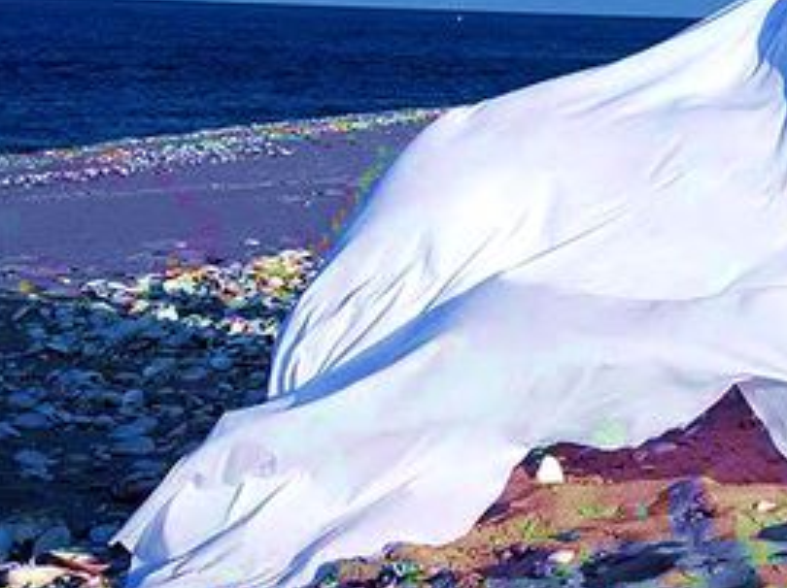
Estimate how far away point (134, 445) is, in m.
7.18
